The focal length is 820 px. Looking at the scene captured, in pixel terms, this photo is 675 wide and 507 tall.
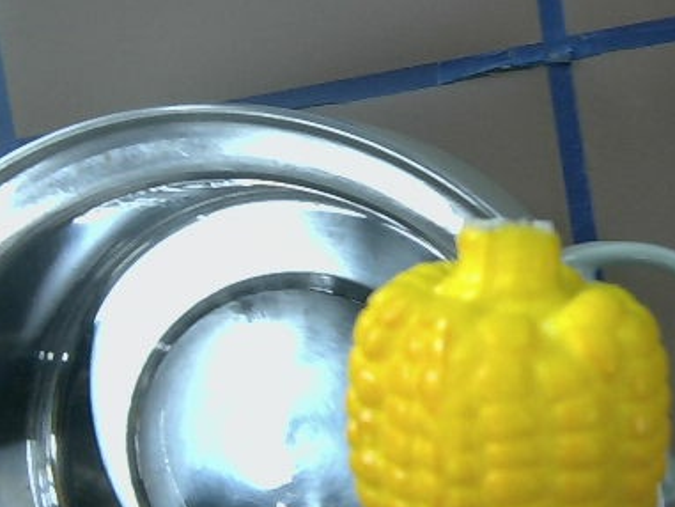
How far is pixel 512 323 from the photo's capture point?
108 millimetres

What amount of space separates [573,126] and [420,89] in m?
0.065

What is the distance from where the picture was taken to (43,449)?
0.316m

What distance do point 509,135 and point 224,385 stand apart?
15.3 centimetres

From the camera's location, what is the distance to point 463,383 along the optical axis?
0.348ft

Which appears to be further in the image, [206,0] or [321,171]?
[206,0]

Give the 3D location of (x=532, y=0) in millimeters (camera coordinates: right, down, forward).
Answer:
(79, -103, 328)

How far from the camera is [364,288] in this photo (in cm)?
30.9

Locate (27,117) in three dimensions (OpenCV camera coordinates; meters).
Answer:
(-0.134, -0.059, 0.373)

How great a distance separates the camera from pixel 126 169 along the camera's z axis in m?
0.238

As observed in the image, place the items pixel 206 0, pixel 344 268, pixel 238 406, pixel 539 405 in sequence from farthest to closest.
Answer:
pixel 206 0 > pixel 238 406 > pixel 344 268 > pixel 539 405

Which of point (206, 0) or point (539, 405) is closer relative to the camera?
point (539, 405)

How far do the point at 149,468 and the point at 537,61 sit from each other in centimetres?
22.6

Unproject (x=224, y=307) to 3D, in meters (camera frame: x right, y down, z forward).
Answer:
(-0.044, 0.021, 0.327)

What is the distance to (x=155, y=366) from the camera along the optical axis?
13.10 inches

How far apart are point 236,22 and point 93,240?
12.0 centimetres

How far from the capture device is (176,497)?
0.336 meters

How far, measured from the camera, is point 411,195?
0.712 feet

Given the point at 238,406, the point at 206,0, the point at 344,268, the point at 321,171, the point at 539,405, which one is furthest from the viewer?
the point at 206,0

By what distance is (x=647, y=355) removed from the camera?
0.357 ft

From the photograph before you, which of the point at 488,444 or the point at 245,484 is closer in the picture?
the point at 488,444

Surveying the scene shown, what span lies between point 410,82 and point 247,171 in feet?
0.432

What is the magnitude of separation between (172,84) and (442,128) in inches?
4.60
